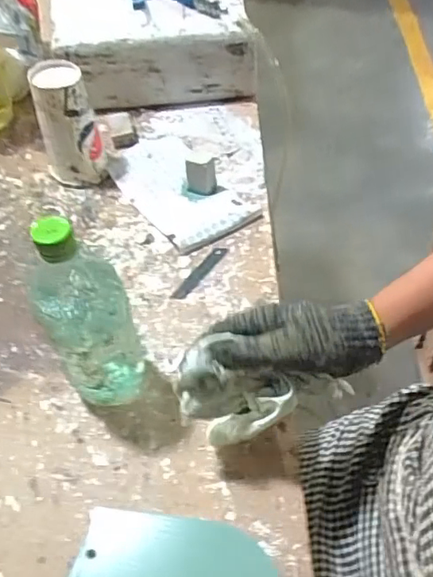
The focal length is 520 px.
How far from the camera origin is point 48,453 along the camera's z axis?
0.52 meters

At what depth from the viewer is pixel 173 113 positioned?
916 mm

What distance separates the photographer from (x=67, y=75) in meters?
0.74

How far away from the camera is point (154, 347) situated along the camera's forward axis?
600mm

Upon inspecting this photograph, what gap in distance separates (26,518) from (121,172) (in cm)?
49.7

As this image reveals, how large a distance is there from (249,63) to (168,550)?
29.36 inches

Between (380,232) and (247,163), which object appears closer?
(247,163)

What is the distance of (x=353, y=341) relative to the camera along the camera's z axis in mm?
411

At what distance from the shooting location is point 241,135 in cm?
86.2

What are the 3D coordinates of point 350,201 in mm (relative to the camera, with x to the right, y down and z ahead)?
(565, -339, 2273)

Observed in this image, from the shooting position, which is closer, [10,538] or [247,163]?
[10,538]

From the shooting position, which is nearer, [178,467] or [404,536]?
[404,536]

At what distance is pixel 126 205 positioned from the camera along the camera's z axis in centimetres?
76.8

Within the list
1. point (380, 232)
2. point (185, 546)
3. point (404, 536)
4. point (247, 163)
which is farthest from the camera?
point (380, 232)

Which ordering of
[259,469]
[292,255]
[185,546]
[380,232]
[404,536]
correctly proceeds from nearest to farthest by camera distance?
[404,536] → [185,546] → [259,469] → [292,255] → [380,232]

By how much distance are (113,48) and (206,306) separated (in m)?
0.45

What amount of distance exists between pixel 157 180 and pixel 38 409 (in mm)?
381

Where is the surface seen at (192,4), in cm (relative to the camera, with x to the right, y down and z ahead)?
(-3.1, -42.0, 92.3)

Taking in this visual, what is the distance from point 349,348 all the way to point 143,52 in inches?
24.82

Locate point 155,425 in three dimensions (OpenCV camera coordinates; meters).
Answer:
(-0.064, 0.144, 0.531)

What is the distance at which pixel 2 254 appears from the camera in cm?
71.9

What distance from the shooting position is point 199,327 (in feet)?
2.02

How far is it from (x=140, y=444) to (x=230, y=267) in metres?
0.26
